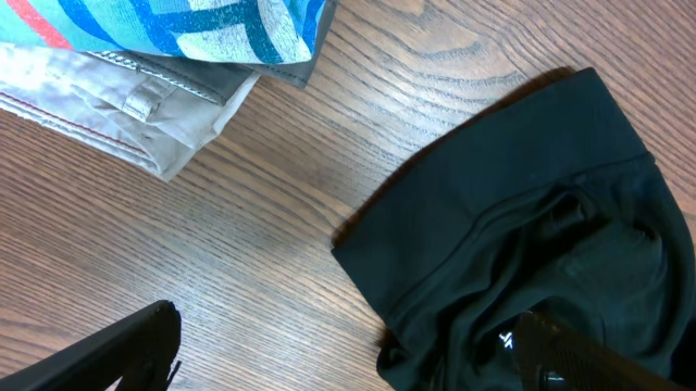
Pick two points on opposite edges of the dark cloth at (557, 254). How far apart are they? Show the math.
Actual size ≈ 17.8 cm
Opposite edges: (394, 333), (672, 199)
Size in pixels = √((672 - 394)² + (333 - 199)²) = 309 px
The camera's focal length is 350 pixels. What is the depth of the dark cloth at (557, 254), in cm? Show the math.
Distance = focal length × actual size / size in pixels = 350 × 17.8 / 309 = 20.2 cm
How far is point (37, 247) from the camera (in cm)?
20.6
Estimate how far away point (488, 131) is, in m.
0.21
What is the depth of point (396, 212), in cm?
20.8
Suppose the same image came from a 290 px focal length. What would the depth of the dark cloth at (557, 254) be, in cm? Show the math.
Distance = focal length × actual size / size in pixels = 290 × 17.8 / 309 = 16.7 cm
